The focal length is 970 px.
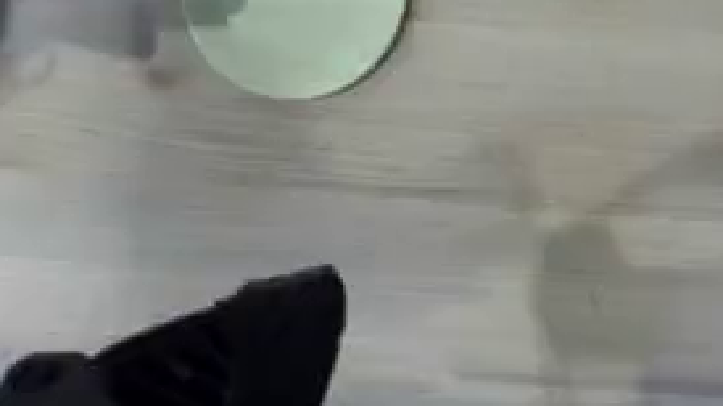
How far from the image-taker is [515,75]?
0.483 meters

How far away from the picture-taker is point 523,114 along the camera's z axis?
48.2 centimetres

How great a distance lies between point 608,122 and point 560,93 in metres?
0.028

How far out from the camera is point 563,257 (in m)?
0.477

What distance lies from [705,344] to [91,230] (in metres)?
0.322

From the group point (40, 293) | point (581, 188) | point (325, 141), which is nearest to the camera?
point (581, 188)

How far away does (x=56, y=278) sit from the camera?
543 millimetres

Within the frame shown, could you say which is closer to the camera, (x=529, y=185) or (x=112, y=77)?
(x=529, y=185)

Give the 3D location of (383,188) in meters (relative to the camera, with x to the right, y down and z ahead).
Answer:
(0.012, -0.007, 0.500)

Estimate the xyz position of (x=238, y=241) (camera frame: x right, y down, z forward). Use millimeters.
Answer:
(-61, 20, 519)

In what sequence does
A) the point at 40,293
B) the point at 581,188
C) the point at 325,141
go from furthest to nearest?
the point at 40,293 → the point at 325,141 → the point at 581,188

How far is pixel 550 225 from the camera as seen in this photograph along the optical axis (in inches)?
18.84

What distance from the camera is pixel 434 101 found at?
1.619ft

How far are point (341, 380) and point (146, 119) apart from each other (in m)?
0.168

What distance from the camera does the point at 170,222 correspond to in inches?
20.79

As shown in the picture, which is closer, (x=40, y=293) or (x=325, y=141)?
(x=325, y=141)

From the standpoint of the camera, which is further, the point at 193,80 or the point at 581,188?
the point at 193,80

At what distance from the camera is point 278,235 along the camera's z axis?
51.4 centimetres

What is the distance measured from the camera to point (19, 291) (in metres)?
0.548

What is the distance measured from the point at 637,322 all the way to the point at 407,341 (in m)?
0.117

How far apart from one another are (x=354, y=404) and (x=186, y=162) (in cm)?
15.2

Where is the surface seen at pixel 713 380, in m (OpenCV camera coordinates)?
(0.174, 0.089, 0.458)

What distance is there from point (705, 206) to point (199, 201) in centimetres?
25.9
